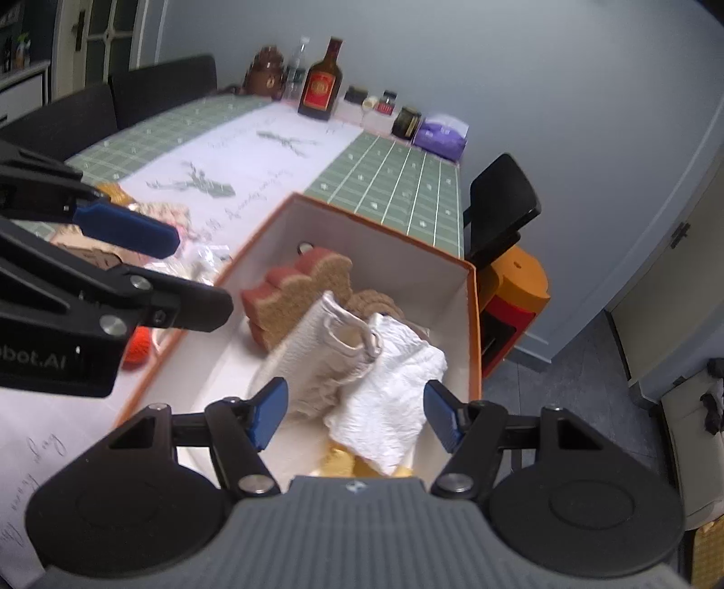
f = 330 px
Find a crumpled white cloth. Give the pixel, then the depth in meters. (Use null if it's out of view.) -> (389, 408), 0.279 m
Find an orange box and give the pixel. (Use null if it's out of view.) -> (475, 326)
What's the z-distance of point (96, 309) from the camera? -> About 0.068 m
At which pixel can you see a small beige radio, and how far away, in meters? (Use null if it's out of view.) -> null
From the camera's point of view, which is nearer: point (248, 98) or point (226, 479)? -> Point (226, 479)
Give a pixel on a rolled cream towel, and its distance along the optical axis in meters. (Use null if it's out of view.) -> (326, 349), 0.247 m
